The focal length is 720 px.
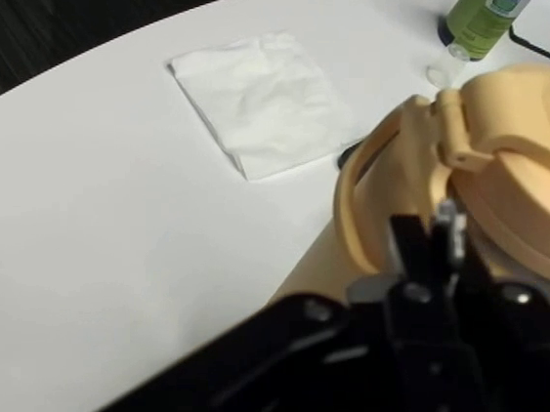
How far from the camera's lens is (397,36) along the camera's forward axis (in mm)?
609

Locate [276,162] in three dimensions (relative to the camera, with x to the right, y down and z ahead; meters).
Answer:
(0.001, -0.029, 0.470)

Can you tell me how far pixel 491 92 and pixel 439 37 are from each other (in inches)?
18.38

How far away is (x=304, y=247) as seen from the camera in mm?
442

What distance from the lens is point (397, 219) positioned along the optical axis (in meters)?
0.164

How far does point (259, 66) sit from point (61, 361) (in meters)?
0.256

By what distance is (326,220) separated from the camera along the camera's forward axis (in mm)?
461

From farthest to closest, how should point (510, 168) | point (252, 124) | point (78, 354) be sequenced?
point (252, 124) > point (78, 354) > point (510, 168)

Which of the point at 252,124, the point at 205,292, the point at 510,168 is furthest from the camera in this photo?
the point at 252,124

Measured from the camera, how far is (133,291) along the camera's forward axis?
1.259 ft

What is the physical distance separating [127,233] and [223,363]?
30.4 cm

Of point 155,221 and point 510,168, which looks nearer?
point 510,168

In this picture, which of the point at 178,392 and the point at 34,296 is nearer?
the point at 178,392

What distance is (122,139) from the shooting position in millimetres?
439

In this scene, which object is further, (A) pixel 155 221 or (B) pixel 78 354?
(A) pixel 155 221

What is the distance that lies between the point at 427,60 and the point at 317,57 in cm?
11.2

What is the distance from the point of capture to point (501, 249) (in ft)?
0.639

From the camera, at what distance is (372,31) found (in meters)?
0.598

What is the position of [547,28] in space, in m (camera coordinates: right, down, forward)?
(0.271, -0.176, 0.701)

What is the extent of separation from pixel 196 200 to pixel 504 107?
0.269 m

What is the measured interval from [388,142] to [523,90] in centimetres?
5.2

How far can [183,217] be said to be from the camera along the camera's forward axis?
0.422 m

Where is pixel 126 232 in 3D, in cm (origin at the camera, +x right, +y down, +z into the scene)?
(-8.3, 1.5, 40.2)
